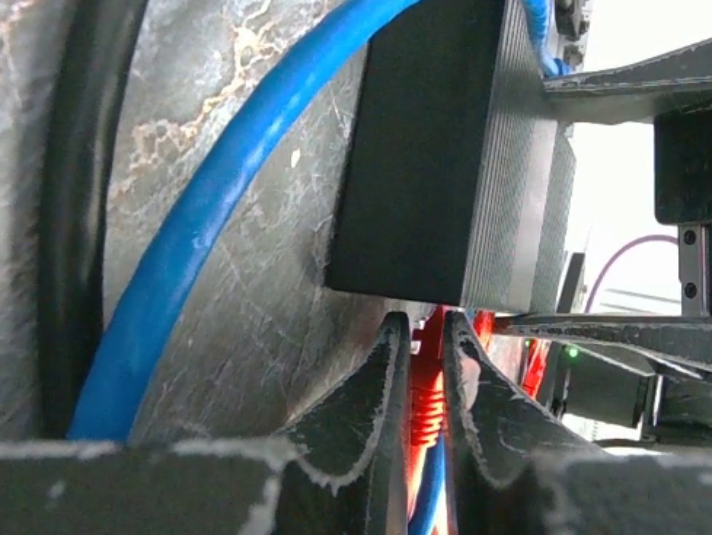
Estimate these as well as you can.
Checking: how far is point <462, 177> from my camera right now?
around 11.8 centimeters
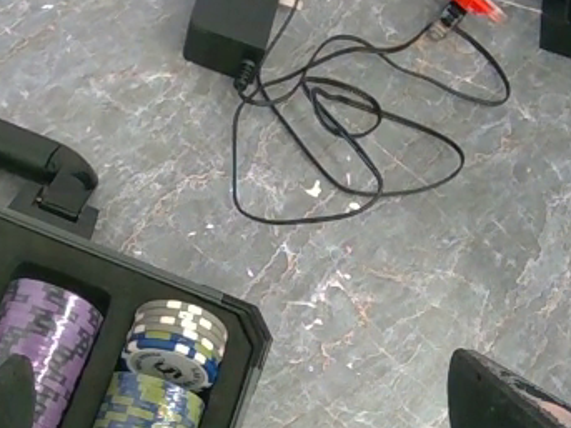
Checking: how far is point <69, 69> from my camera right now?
around 39.0 centimeters
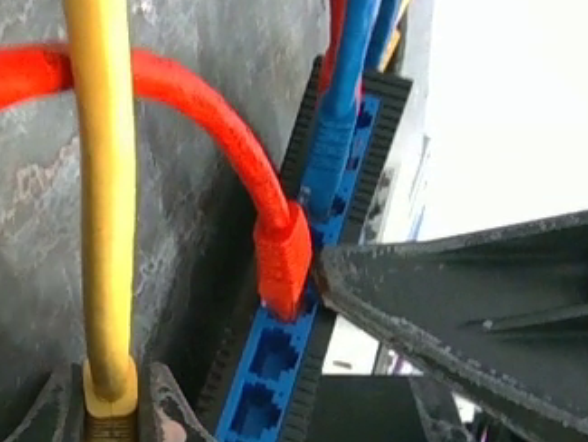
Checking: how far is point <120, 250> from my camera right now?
around 9.4 centimeters
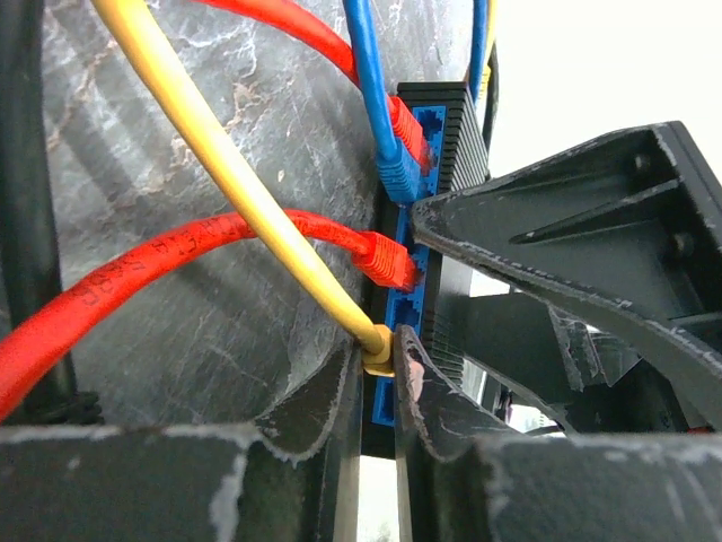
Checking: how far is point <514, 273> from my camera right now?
around 14.2 centimeters
